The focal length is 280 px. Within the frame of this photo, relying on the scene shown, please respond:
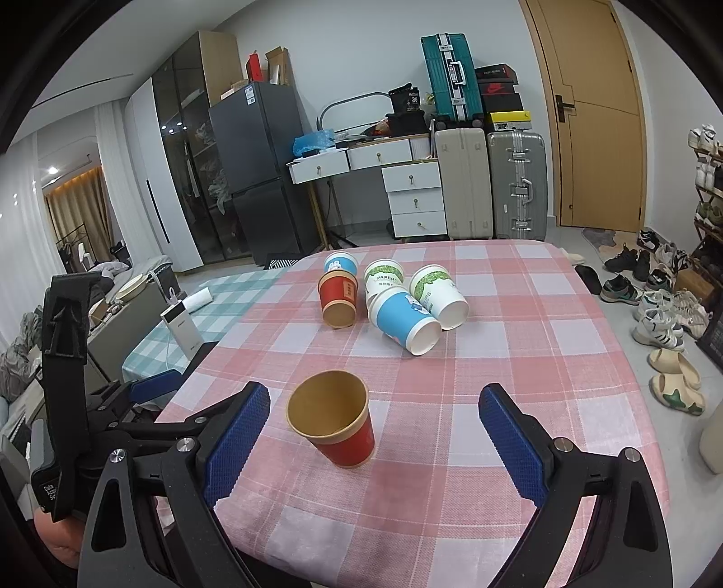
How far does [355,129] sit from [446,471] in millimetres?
2437

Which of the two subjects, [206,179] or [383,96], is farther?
[206,179]

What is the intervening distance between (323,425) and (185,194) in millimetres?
3227

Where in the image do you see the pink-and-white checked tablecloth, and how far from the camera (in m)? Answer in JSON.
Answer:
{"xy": [519, 362], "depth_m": 0.319}

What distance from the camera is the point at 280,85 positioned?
1680 mm

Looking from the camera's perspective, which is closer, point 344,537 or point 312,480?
point 344,537

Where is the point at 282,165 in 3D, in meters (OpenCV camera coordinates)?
(-0.696, -1.142, 1.874)

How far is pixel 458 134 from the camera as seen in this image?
55.02 inches

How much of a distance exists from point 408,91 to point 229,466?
197.0 cm

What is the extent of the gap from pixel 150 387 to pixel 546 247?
30.85 inches

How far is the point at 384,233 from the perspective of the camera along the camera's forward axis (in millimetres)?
2417

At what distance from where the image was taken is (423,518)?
0.634ft

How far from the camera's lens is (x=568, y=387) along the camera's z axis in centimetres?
26.3

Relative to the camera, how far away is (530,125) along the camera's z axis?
1.341 meters

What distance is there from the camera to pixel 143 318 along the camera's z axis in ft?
3.002

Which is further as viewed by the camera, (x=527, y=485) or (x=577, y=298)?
(x=577, y=298)

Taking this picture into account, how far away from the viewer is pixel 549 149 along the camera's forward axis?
1.732 metres

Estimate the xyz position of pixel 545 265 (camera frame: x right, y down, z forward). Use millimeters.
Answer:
(372, -98, 505)
